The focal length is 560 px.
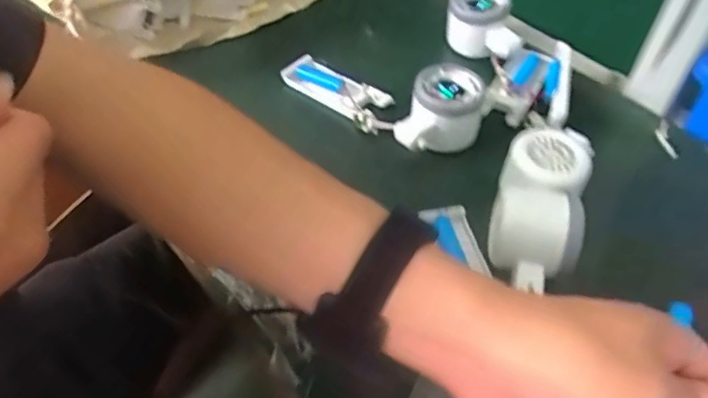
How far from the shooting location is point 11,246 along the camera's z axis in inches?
8.32

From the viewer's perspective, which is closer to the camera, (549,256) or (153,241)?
(549,256)

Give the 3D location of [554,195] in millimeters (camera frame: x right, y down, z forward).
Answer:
(140, -2, 394)

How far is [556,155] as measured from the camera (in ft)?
1.42

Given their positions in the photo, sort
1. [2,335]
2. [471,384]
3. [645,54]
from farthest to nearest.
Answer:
[645,54] > [2,335] > [471,384]

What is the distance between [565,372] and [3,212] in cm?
22.5

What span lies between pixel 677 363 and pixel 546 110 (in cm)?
30.9

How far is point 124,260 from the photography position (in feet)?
2.17

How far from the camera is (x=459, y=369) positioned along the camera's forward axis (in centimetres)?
24.4

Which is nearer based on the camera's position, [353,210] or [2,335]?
[353,210]

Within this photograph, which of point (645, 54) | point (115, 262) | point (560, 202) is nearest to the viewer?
point (560, 202)

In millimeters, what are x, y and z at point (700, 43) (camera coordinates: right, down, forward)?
(293, -131, 476)

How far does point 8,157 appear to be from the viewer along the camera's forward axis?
220 millimetres

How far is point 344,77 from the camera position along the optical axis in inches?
21.92

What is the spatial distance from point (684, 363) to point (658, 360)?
0.04 meters

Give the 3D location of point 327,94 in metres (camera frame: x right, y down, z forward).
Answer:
(-0.026, -0.101, 0.543)

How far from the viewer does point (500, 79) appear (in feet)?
1.79

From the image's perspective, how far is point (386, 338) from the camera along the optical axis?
0.25 meters

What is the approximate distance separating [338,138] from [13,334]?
31.8 cm

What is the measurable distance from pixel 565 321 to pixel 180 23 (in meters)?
0.55

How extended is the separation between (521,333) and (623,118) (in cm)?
35.2

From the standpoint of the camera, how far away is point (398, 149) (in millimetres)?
483

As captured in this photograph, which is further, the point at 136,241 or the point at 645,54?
the point at 136,241
